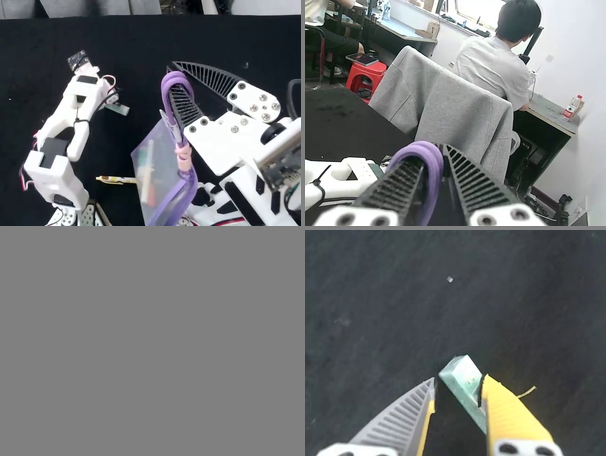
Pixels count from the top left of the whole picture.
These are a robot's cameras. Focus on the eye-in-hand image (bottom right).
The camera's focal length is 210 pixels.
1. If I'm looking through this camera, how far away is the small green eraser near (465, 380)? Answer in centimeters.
about 13.5 centimeters
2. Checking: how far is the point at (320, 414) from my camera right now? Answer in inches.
about 6.0 inches
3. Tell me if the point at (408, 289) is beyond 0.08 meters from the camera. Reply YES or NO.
YES
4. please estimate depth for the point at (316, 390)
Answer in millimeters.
about 149 millimeters
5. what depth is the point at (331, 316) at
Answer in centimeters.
about 14.5 centimeters
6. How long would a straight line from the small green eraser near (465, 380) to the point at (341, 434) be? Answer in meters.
about 0.101 meters
